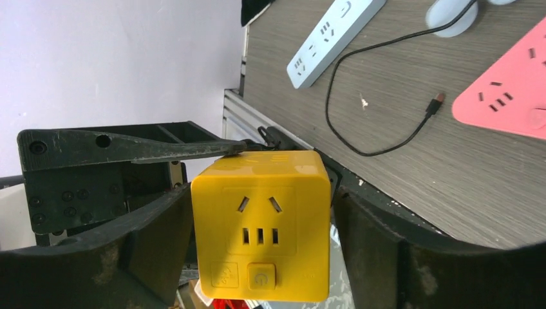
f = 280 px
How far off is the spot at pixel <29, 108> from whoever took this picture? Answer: 50.0 centimeters.
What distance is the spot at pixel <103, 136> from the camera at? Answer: 15.8 centimeters.
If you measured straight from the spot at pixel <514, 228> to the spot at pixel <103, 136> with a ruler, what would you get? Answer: 34.4 centimeters.
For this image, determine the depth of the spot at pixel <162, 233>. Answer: 10.4 centimeters.
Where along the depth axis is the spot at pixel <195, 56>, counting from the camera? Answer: 62.5 centimeters.
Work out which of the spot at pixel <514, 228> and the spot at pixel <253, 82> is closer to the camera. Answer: The spot at pixel <514, 228>.
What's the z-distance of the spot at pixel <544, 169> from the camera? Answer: 23.1 centimeters.
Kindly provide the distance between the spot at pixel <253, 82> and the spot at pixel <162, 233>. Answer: 52.5 centimeters.
